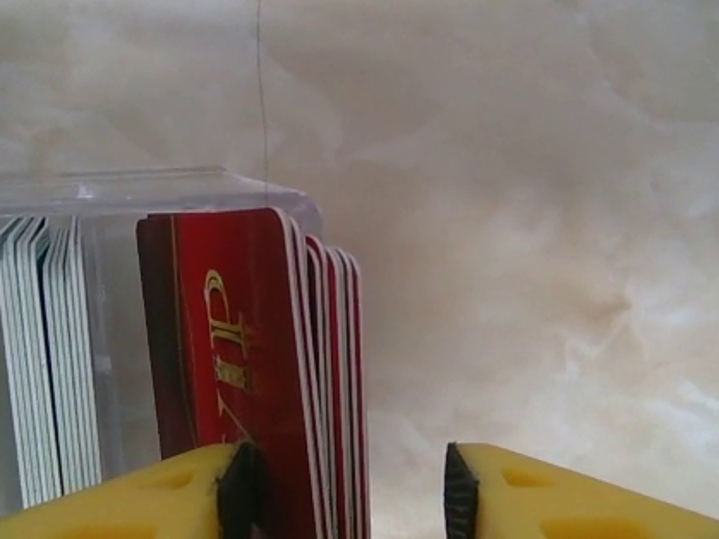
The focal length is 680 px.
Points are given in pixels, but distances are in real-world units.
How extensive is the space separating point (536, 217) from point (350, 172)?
0.044m

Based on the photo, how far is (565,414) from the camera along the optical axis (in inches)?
6.52

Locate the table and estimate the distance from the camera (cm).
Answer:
[604,60], 15.0 cm

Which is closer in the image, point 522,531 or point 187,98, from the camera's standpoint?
point 522,531

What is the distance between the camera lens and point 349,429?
0.309ft

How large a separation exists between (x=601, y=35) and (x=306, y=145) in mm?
71

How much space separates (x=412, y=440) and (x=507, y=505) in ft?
0.307

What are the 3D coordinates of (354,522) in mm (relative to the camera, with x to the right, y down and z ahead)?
(-1, 35, 95)

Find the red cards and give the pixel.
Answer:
(235,335)

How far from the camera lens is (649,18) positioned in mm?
149

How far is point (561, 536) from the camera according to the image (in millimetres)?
74

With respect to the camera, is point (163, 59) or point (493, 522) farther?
point (163, 59)

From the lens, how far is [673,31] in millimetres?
149

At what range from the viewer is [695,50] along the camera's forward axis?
0.150 meters

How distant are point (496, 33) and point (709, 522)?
0.364 feet

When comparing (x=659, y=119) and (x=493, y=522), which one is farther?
(x=659, y=119)

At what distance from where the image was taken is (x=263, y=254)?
0.290 feet

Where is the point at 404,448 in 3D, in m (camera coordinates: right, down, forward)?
(0.011, 0.043, 0.166)

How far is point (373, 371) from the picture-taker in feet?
0.533
